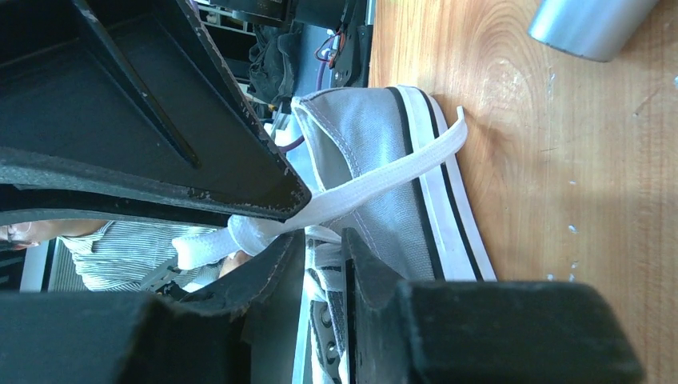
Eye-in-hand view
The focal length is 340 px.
Input: Is the separation between the silver cylinder at pixel column 582, row 27 and the tool tip below 50 mm?
Output: Nope.
